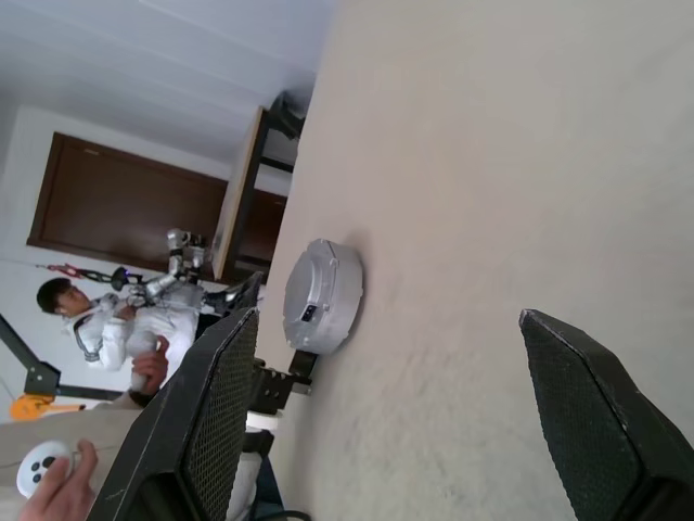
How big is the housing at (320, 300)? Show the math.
Real size ≈ 9.0 cm
Edges: (306, 350), (338, 244)
Size in pixels = √((338 - 306)² + (350 - 244)²) = 111 px
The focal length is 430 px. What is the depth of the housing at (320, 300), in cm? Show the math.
Distance from the camera = focal length · real size / size in pixels = 430 · 9.0 / 111 = 34.9 cm
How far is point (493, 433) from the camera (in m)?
0.173
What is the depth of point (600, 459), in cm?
7.1
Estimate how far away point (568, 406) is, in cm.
8.1
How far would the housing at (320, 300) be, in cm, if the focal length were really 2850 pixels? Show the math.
Distance from the camera = focal length · real size / size in pixels = 2850 · 9.0 / 111 = 231.1 cm
